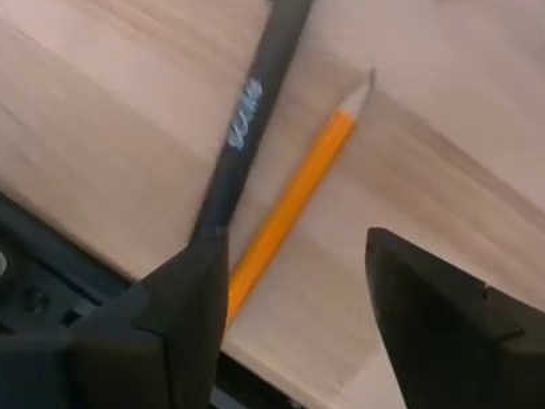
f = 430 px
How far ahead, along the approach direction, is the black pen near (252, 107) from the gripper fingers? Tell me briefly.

Roughly 18mm.

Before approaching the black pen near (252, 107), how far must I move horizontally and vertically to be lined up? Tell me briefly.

Needs 12mm to the left and 31mm up to point at the black pen near (252, 107).

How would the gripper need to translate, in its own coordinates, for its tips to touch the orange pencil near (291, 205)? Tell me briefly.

The move is 1mm to the left, 4mm up and 14mm forward.

